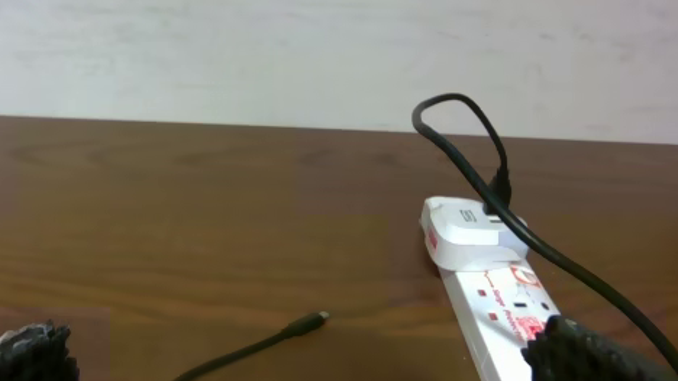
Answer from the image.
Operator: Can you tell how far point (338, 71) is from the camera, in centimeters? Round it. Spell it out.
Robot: fifty-eight centimetres
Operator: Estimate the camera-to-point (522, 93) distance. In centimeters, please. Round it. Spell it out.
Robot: sixty-one centimetres
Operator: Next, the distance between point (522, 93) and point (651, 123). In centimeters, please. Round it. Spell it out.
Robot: eighteen centimetres
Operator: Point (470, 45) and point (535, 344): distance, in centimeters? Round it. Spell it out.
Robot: fifty-three centimetres
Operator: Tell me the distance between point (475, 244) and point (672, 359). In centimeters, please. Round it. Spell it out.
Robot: fourteen centimetres
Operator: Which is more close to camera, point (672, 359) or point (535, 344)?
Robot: point (535, 344)
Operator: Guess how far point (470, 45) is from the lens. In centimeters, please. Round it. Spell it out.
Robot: fifty-seven centimetres
